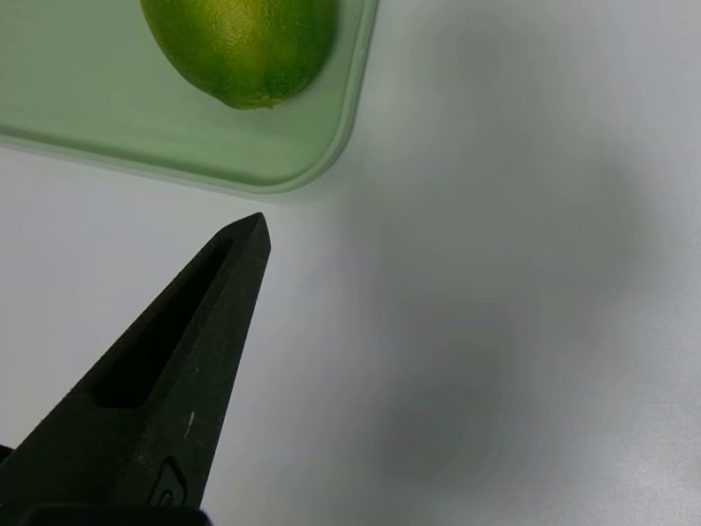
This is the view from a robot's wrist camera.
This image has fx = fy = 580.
the depth at the surface at column 274, row 244 in millimeters? Answer: 248 mm
What's the camera depth reading for the surface at column 431, row 368 in millimeters? Answer: 223 mm
Compute the depth of the surface at column 609, row 413 in camera coordinates. Give it in millimeters. Answer: 198 mm
Is the distance from the camera to the surface at column 208, row 157 greater than the distance to the surface at column 551, row 467? Answer: yes
